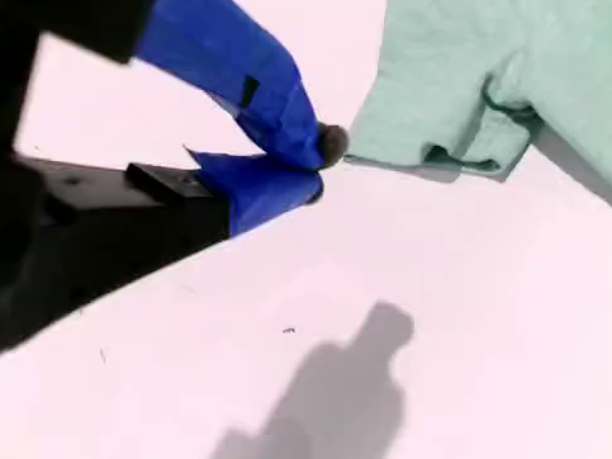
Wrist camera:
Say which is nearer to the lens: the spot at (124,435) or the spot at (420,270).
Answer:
spot at (420,270)
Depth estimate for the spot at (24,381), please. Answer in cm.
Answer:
27
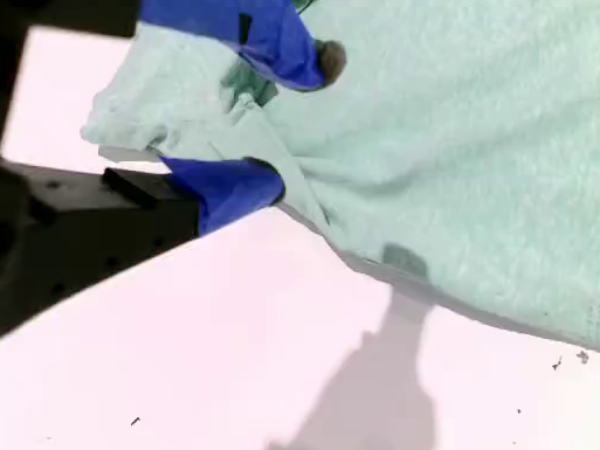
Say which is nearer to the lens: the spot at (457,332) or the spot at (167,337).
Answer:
spot at (457,332)
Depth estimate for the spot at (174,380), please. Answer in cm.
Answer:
21
